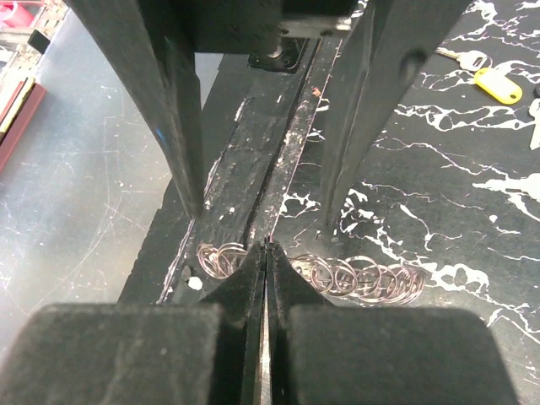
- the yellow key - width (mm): 24
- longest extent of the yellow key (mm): 49
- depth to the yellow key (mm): 332
